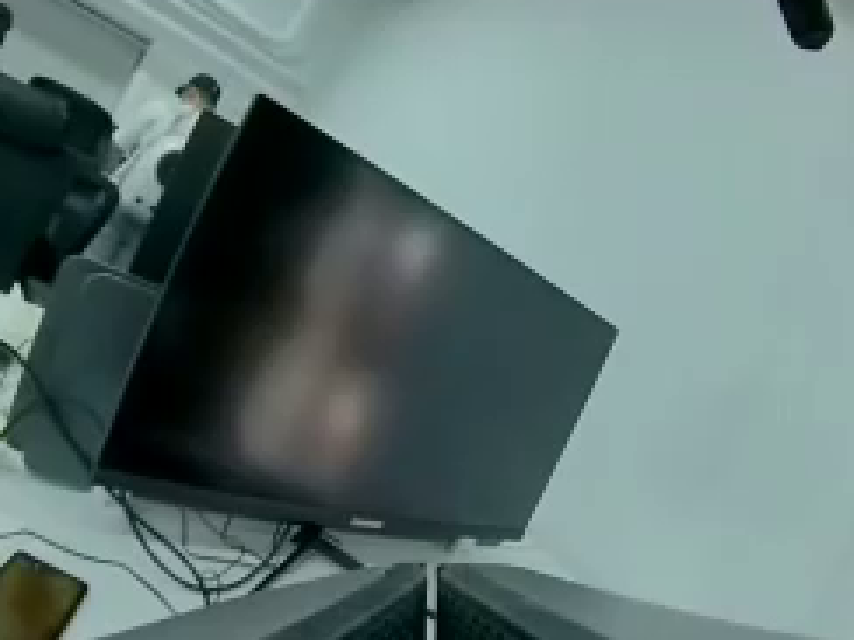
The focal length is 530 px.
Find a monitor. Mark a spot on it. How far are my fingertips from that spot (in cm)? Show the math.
Where the fingertips would meet: pixel (455, 552), depth ≈ 11.0 cm
Monitor: pixel (348, 365), depth ≈ 52.1 cm
Forward = object depth - fingertip depth = 52.1 - 11.0 = 41.1 cm
Right of the fingertips ≈ -7.8 cm
Down from the fingertips ≈ 0.3 cm
Distance = √(forward² + right² + down²) = √(41.1² + (-7.8)² + 0.3²) = 41.8 cm
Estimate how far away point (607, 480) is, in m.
1.075
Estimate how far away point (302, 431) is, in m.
0.510
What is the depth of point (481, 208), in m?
1.700
